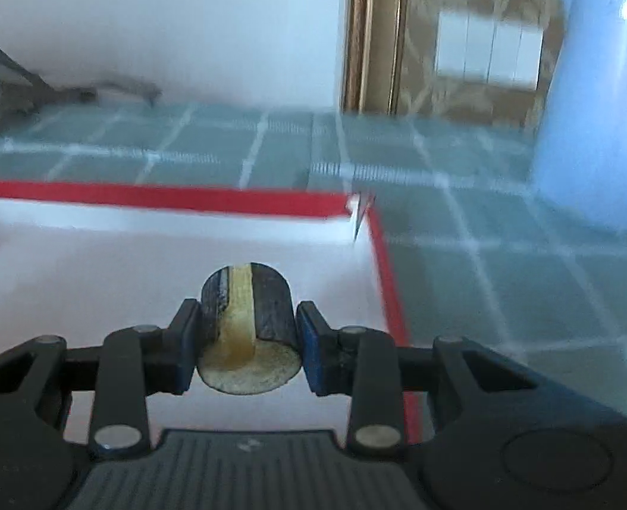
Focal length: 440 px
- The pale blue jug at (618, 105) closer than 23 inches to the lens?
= Yes.
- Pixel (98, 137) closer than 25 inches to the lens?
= Yes.
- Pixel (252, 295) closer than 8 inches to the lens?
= Yes.
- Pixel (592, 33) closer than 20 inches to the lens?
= Yes.
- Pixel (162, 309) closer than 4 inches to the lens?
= No.
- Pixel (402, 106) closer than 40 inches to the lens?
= Yes.
